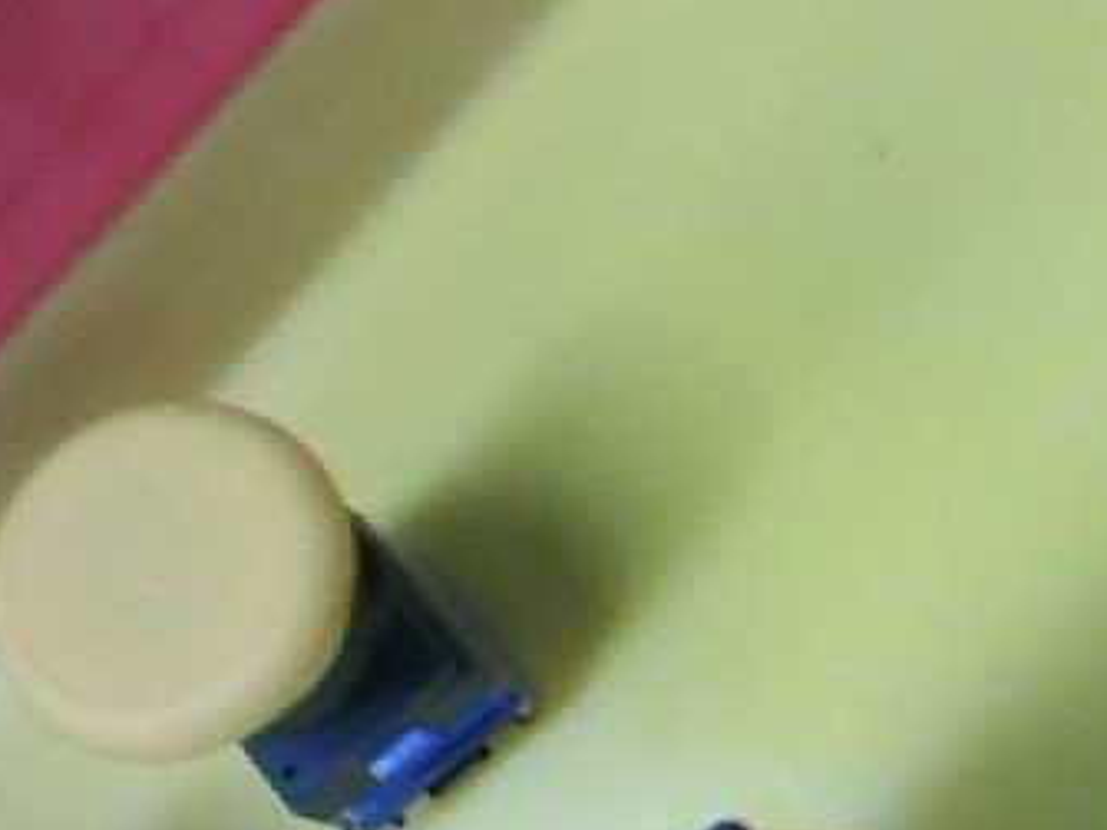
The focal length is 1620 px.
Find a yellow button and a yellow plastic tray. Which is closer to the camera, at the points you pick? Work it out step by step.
Yellow button: at (166, 596), depth ≈ 16.3 cm
Yellow plastic tray: at (1006, 415), depth ≈ 23.6 cm
Compare the depths: 16.3 < 23.6
Closer: yellow button
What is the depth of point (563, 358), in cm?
24.6
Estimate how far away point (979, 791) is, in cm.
22.5
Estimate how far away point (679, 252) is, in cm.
24.7
